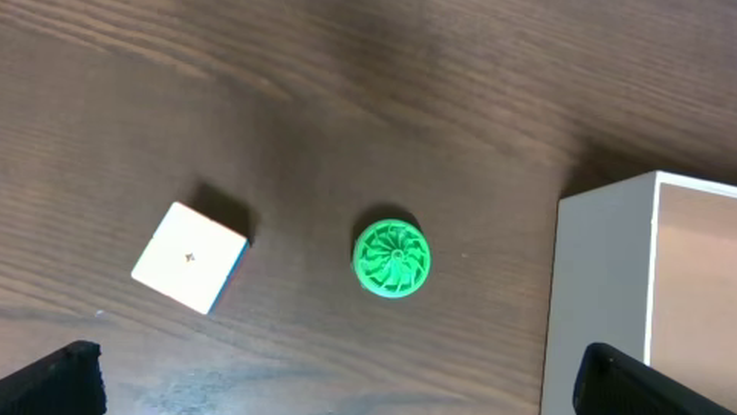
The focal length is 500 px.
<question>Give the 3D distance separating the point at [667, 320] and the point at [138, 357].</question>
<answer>15 in</answer>
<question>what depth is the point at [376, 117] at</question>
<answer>15 in</answer>
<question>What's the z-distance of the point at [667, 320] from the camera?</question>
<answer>15 in</answer>
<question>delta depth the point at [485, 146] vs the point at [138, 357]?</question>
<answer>3 in</answer>
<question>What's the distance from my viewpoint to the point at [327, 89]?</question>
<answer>15 in</answer>
